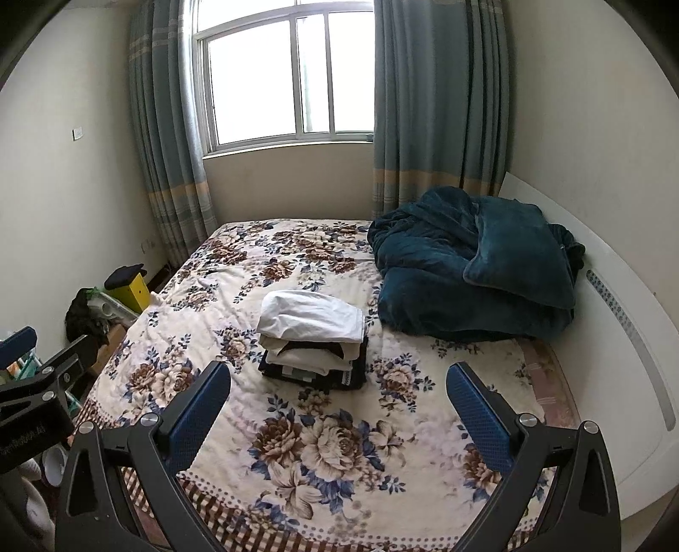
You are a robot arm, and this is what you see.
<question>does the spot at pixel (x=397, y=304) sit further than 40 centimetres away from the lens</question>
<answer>yes</answer>
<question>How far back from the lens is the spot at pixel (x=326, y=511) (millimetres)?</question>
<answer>It's 457 millimetres away.</answer>
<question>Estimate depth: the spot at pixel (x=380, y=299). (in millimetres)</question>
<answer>The depth is 989 millimetres.</answer>
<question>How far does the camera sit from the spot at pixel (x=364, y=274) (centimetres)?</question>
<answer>It's roughly 119.3 centimetres from the lens.</answer>
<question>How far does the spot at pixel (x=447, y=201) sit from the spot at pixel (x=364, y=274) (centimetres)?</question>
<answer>Estimated: 50.2 centimetres.</answer>
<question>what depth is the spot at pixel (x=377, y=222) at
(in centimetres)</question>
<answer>It's about 129.8 centimetres away.</answer>
